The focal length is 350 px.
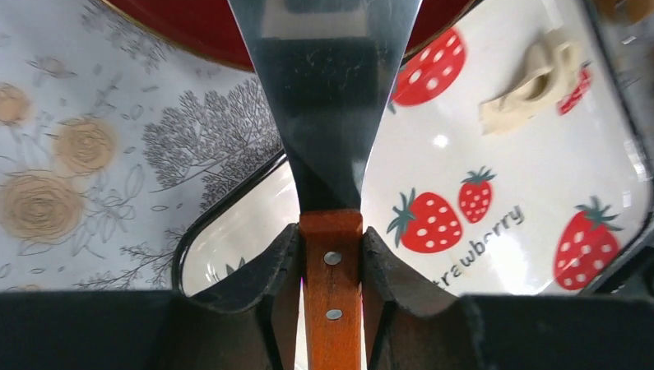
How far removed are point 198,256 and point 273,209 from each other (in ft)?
0.174

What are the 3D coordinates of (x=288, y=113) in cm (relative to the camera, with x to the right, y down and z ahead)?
(-1.2, -2.2, 11.1)

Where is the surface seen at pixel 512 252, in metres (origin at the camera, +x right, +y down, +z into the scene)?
(0.157, 0.057, 0.292)

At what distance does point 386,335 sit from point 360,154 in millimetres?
65

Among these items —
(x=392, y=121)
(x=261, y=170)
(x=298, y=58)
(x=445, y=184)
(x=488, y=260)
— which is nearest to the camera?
(x=298, y=58)

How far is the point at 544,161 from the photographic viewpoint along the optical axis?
287 millimetres

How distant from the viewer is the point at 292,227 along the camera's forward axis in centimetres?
14.0

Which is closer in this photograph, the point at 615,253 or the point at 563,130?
the point at 563,130

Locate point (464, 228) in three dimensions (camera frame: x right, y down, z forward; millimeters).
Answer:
(108, 35, 274)

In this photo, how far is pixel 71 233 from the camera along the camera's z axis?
0.665 ft

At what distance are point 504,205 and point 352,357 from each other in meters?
0.204

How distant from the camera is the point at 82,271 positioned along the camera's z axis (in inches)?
8.16

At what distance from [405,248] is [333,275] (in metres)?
0.145

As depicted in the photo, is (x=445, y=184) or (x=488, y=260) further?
(x=488, y=260)

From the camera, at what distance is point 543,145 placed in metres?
0.284

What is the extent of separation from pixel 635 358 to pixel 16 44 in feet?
0.834

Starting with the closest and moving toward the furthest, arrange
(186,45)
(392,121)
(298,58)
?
(298,58) → (186,45) → (392,121)

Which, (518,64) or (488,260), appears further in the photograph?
(488,260)

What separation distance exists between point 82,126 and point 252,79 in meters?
0.096

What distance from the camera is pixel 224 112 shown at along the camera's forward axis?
0.705ft

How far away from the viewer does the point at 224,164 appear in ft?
0.721

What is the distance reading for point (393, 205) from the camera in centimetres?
25.4

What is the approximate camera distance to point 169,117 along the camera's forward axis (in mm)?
207
